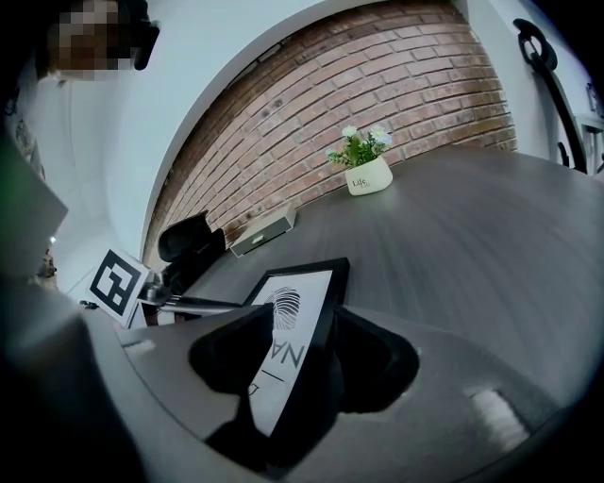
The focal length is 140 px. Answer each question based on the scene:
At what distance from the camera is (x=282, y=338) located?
0.413 feet

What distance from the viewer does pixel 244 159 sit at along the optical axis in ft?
1.98

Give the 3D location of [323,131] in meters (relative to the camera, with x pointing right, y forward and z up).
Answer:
(0.084, 0.473, 0.399)

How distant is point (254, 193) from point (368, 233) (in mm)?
616

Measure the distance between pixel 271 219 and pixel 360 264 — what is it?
15.03 inches

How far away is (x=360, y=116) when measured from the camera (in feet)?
1.34

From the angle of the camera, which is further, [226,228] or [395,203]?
[226,228]

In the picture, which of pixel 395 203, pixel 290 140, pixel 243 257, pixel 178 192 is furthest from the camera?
pixel 178 192

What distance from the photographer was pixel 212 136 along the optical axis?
0.57 m

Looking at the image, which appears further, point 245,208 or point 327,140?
point 245,208

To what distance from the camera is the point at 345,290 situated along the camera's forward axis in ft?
0.49

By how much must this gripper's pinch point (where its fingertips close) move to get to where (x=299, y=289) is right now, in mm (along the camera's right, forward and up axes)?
(5, 71, -16)

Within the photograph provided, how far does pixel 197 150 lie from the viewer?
24.49 inches

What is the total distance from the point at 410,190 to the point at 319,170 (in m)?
0.38

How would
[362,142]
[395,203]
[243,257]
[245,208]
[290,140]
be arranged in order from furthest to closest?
[245,208], [290,140], [243,257], [362,142], [395,203]

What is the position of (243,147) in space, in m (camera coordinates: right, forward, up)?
(-0.269, 0.572, 0.407)

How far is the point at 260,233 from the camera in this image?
441 millimetres

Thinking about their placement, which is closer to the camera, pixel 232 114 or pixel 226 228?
pixel 232 114

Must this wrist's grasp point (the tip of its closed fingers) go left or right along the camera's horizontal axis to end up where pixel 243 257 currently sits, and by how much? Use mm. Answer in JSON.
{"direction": "left", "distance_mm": 191}

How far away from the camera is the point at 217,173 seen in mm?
669

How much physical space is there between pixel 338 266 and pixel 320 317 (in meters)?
0.07

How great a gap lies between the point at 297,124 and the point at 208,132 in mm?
478

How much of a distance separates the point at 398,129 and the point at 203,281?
936 mm

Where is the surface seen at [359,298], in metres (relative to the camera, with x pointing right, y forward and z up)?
(0.058, 0.131, -0.063)

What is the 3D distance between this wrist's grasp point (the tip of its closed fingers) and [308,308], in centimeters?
4.8

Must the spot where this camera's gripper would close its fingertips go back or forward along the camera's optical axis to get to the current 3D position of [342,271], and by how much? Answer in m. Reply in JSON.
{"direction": "forward", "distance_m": 0.056}

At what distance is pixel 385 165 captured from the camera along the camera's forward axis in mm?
312
